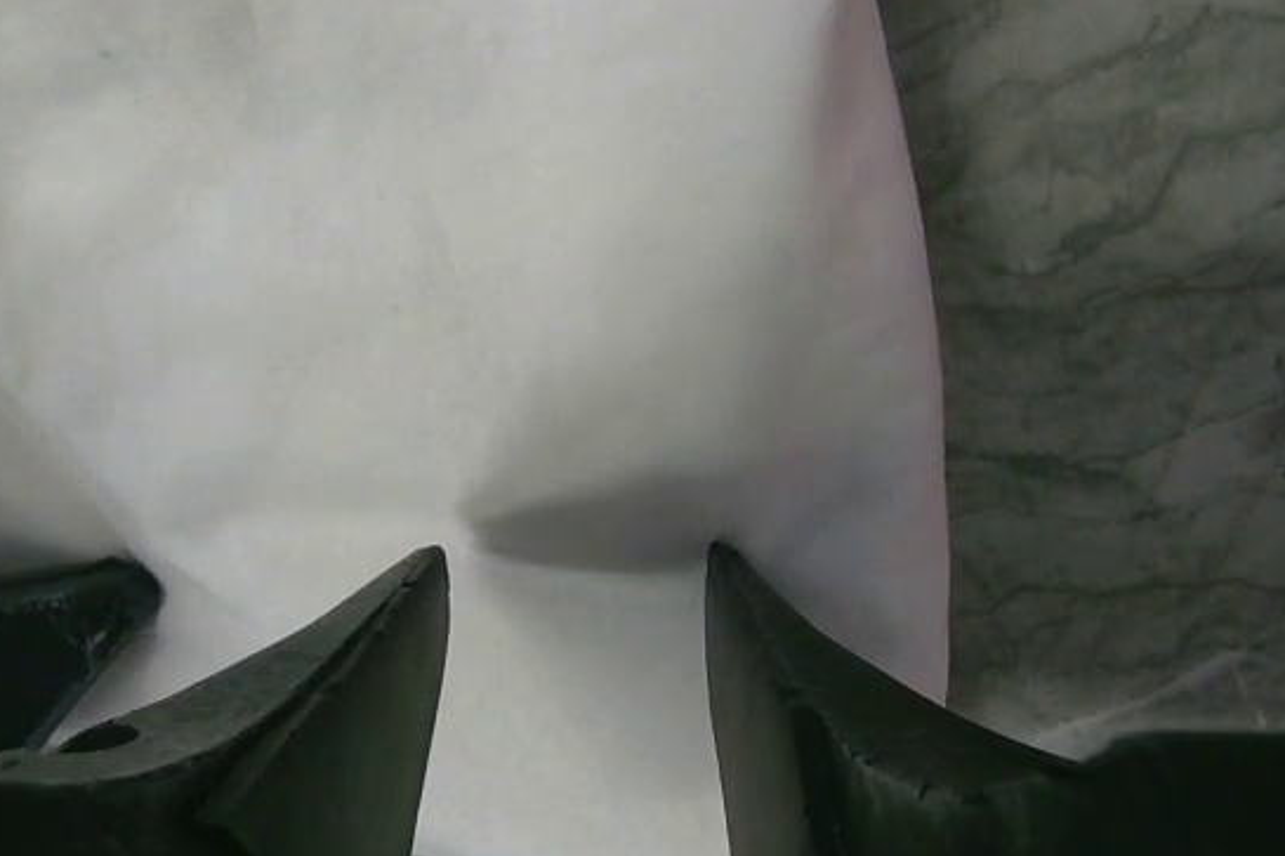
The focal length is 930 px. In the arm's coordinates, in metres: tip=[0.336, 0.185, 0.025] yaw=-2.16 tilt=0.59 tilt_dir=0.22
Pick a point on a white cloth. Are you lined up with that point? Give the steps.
White cloth: at (295, 241)
Spot straight below the gripper: (592, 553)
Error right in the image ≈ -0.052 m
Error up in the image ≈ 0.048 m
Image right, in the arm's axes = (cos(yaw), sin(yaw)) = (cos(-2.16), sin(-2.16)) = (-0.556, -0.831)
Image up, in the arm's axes = (-sin(yaw), cos(yaw)) = (0.831, -0.556)
Move = error right · image right + error up · image up = -0.052 · (-0.556, -0.831) + 0.048 · (0.831, -0.556) = (0.069, 0.017) m
Goal = tip + move = (0.336, 0.185) + (0.069, 0.017) = (0.405, 0.202) m
Length of the move = √(0.069² + 0.017²) = 0.071 m
Lined up (within 0.02 m)? 0.071 ≥ 0.02, so no
